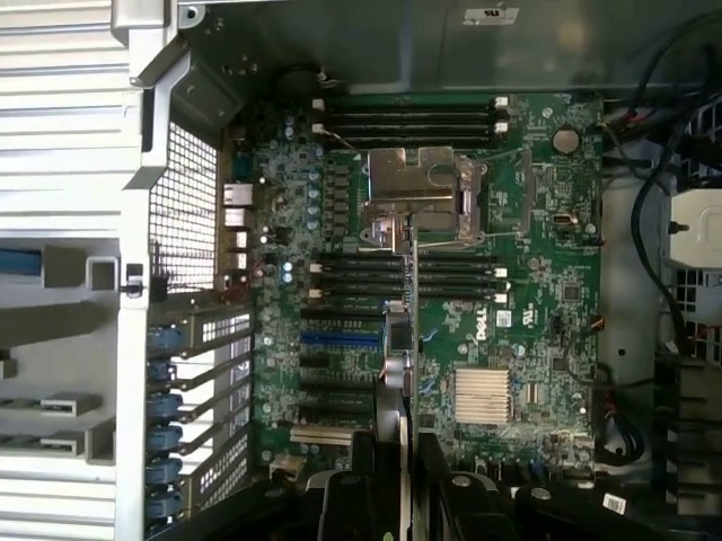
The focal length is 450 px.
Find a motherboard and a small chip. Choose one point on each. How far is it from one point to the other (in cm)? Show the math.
Motherboard: pixel (508, 247), depth ≈ 36.0 cm
Small chip: pixel (572, 293), depth ≈ 35.4 cm
Offset in the image plane ≈ 6.2 cm
Depth offset = 36.0 − 35.4 = 0.6 cm
Straight-line distance = √(offset in the image plane² + depth offset²) = √(6.2² + 0.6²) = 6.2 cm
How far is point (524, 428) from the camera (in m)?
0.358
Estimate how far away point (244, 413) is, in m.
0.371
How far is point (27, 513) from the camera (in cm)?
42.8
